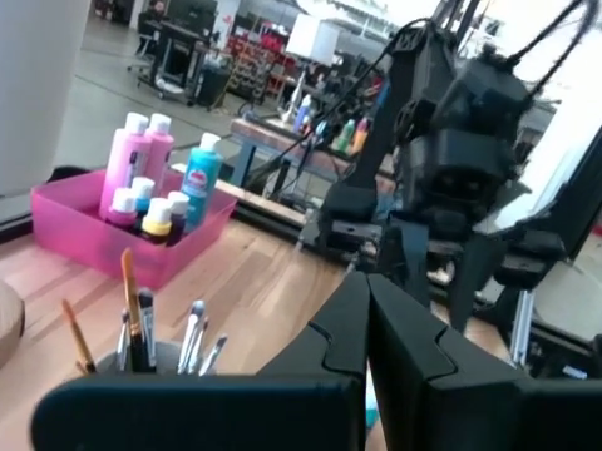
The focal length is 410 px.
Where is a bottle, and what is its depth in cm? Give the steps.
Pixel: (129, 143)
Edges: (109, 163), (143, 171)
Size in the image = sqrt((143 - 109)^2 + (171 - 163)^2) = 35 px
Actual size: about 4.7 cm
Depth = focal length * actual size / size in the image = 410 * 4.7 / 35 = 55.1 cm
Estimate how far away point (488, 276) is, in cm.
30.4
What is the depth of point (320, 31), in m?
2.308
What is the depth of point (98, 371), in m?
0.246
